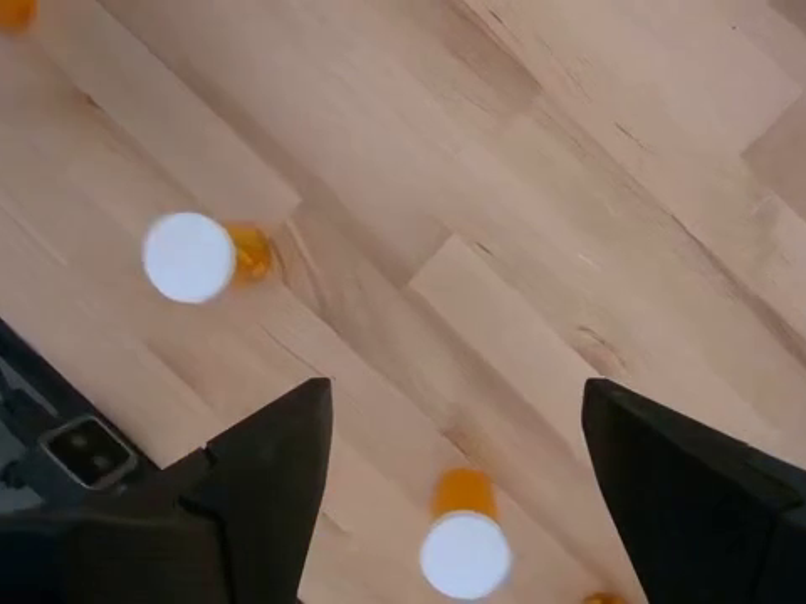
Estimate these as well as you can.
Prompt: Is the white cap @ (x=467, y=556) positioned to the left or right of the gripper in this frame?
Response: Right

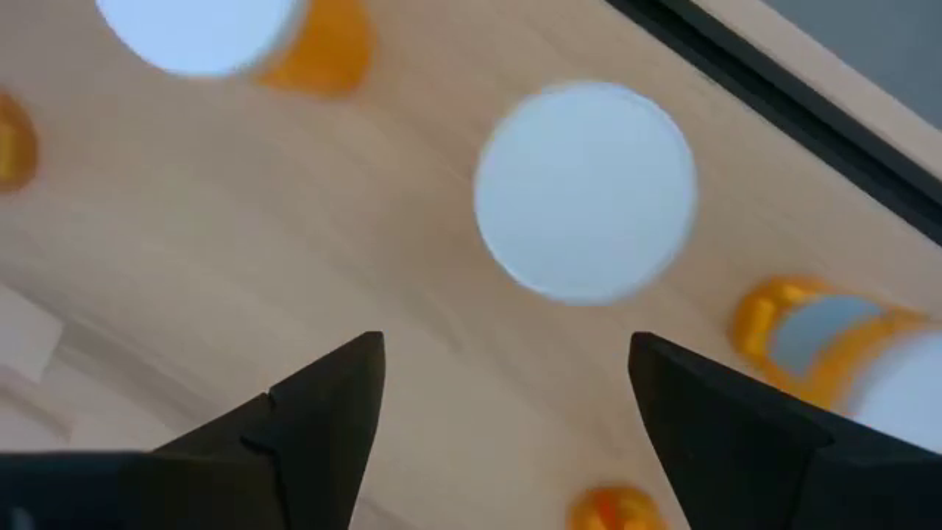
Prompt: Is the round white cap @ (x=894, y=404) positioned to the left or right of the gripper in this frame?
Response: Right

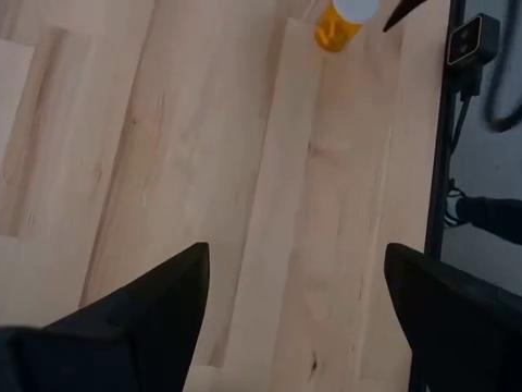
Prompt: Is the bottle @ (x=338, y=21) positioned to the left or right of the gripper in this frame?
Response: Right

